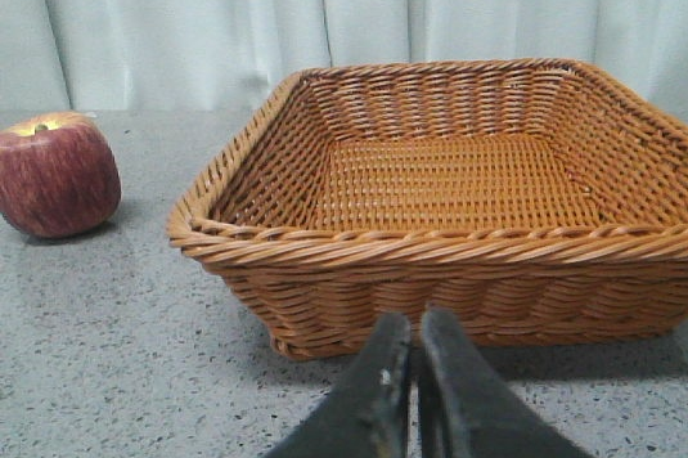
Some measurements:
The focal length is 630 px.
In camera coordinates, the reddish apple has a depth of 35 cm.
For alignment with the reddish apple, the direction of travel is left.
